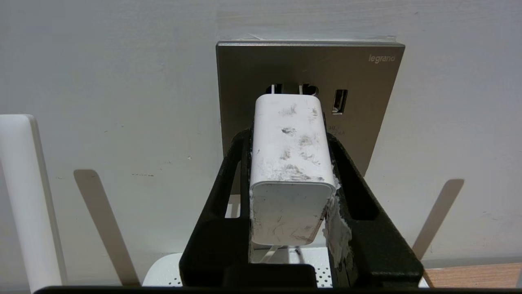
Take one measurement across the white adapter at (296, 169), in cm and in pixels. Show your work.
Real size: about 2.9 cm
Opposite edges: (251, 168), (332, 171)
Size in pixels = sqrt((332 - 251)^2 + (171 - 168)^2) = 81 px
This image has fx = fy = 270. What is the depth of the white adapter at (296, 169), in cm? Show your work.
Distance = focal length * real size / size in pixels = 270 * 2.9 / 81 = 9.7 cm
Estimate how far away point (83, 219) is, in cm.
18.1
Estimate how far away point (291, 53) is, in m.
0.121
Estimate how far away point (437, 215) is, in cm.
19.3
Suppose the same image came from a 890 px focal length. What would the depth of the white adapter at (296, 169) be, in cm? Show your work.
Distance = focal length * real size / size in pixels = 890 * 2.9 / 81 = 31.9 cm
